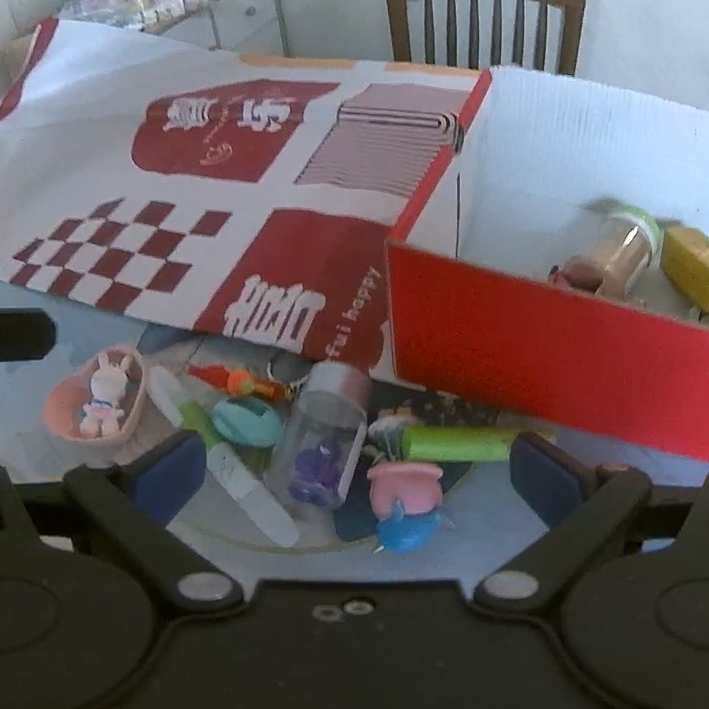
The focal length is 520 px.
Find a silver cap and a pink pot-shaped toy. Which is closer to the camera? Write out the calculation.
Silver cap: pixel (340, 382), depth ≈ 26.2 cm
Pink pot-shaped toy: pixel (406, 482), depth ≈ 23.3 cm
Depths: 23.3 < 26.2
Closer to the camera: pink pot-shaped toy
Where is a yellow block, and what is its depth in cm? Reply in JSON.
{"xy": [705, 267], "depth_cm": 27.9}
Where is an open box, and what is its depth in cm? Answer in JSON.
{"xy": [636, 378], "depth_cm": 21.5}
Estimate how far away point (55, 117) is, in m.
0.639
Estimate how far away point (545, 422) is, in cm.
27.4
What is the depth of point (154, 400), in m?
0.291
